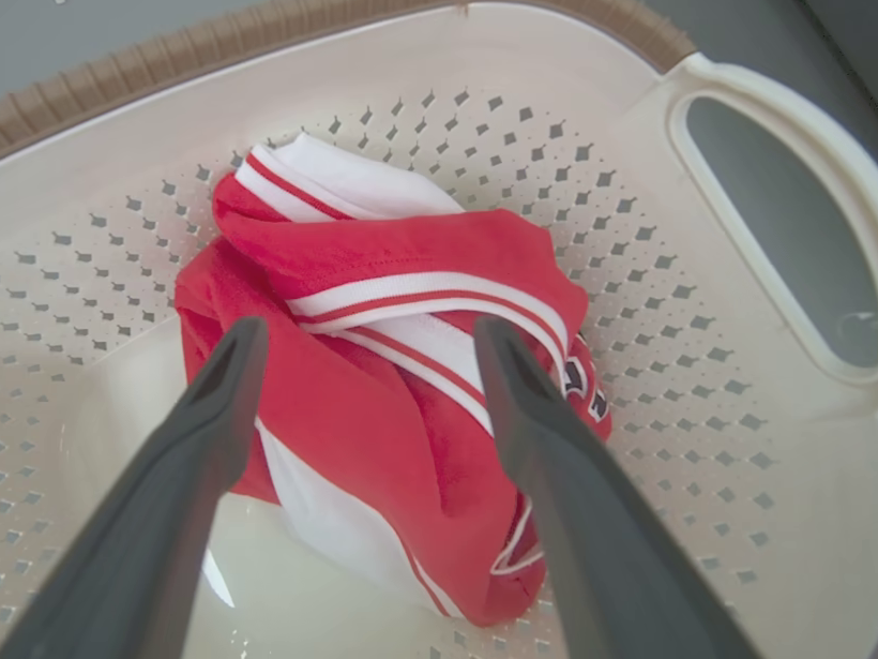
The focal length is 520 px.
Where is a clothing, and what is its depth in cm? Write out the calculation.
Pixel: (393, 370)
Edges: (308, 544), (459, 206)
Apparent size = sqrt((459 - 308)^2 + (544 - 206)^2) = 370 px
True size: about 13.1 cm
Distance from the camera = focal length * true size / apparent size = 520 * 13.1 / 370 = 18.4 cm
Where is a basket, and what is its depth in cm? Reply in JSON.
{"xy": [18, 295], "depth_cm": 16.9}
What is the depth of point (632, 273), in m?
0.20
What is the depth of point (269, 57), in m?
0.13
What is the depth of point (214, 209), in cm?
17.8
